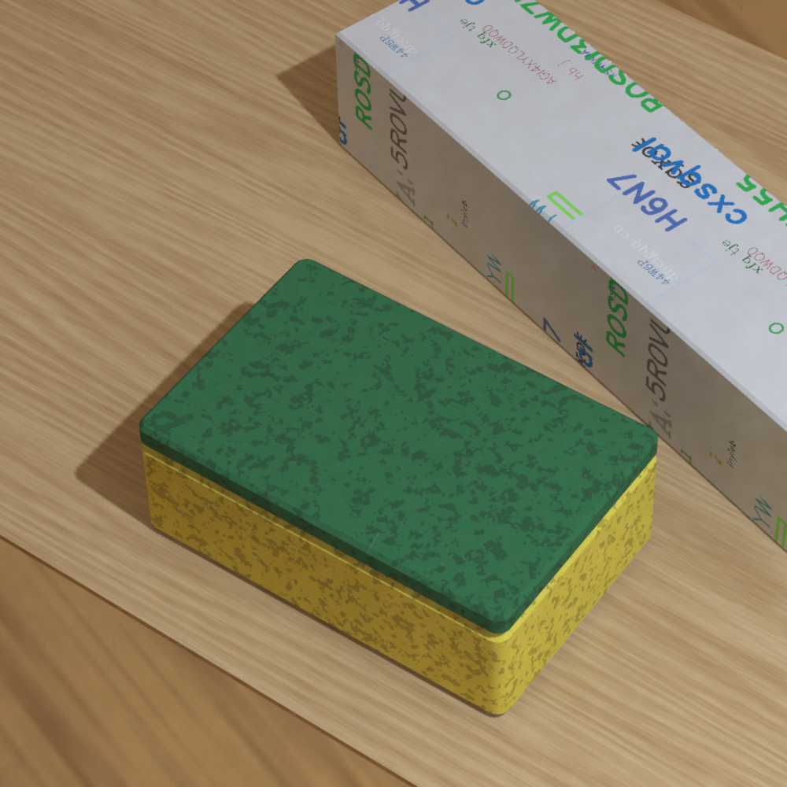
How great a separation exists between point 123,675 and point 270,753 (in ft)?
0.12

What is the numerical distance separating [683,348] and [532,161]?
64mm

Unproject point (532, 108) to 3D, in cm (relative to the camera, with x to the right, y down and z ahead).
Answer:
(3.2, -6.6, 71.1)

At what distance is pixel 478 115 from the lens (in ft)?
2.33

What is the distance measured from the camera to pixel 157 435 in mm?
651

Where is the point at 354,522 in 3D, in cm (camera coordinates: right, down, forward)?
(-0.8, 2.7, 63.4)

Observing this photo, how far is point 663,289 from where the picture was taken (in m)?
0.67

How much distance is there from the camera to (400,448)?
647 mm

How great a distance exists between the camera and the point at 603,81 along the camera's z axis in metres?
0.72

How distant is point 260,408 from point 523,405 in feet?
0.18

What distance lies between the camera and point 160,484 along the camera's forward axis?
2.174 feet

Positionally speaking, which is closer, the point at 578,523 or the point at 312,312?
the point at 578,523

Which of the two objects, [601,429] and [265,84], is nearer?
[601,429]

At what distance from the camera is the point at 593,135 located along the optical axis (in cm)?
70.4

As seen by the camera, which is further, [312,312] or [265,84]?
[265,84]

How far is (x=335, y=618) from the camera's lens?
2.148ft

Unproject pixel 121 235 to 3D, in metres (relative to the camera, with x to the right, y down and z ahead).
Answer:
(-0.066, -0.038, 0.740)

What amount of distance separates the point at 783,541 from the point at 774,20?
0.18m

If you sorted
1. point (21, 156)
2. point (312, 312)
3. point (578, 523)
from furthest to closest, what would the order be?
point (21, 156) > point (312, 312) > point (578, 523)

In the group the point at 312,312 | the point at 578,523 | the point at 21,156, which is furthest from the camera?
the point at 21,156

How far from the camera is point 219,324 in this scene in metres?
0.72

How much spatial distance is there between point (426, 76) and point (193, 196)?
69 mm

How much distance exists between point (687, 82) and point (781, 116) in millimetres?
26
